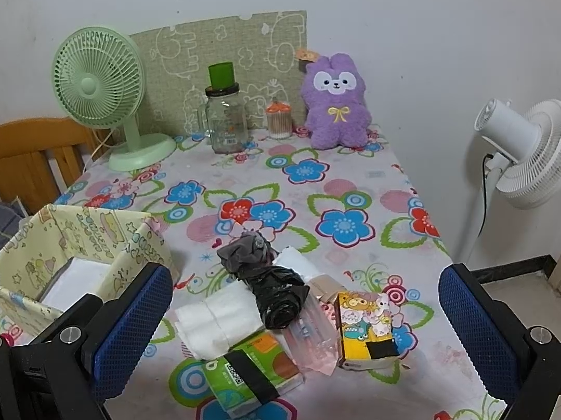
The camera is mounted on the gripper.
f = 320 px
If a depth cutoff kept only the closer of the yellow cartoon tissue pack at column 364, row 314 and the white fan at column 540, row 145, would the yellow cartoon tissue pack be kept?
yes
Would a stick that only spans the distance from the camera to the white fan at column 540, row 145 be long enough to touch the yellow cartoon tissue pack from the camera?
yes
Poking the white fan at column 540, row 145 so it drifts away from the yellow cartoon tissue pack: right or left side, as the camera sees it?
left
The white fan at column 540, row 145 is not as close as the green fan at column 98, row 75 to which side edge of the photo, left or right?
left
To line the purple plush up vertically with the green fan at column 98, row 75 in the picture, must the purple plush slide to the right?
no
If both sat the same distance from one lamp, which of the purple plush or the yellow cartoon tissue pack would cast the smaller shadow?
the yellow cartoon tissue pack
